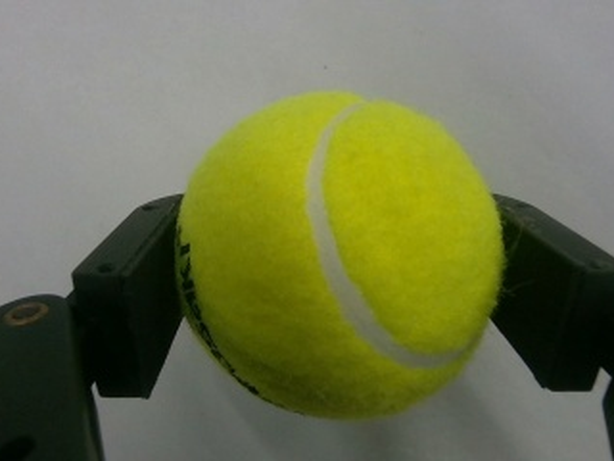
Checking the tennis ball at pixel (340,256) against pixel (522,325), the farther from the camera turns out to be pixel (522,325).
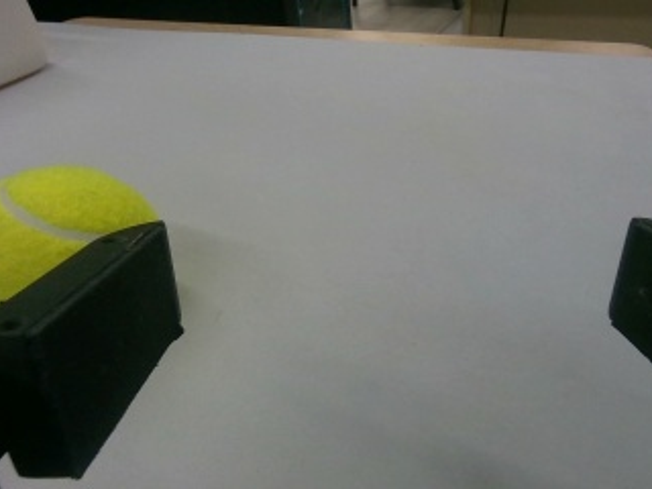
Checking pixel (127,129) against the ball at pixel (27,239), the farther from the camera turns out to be pixel (127,129).
